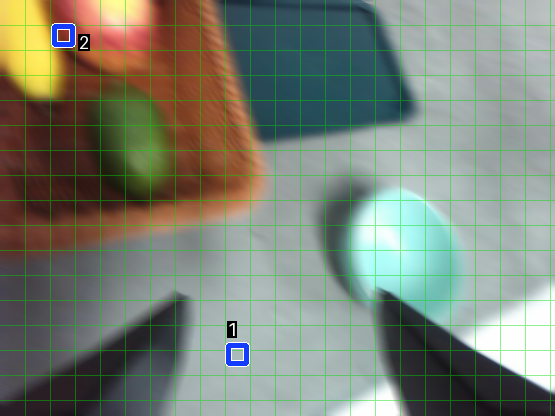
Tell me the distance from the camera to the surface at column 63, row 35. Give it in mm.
Approximately 285 mm

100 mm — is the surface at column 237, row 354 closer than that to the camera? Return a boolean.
False

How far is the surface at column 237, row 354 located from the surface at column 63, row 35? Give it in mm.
Approximately 272 mm

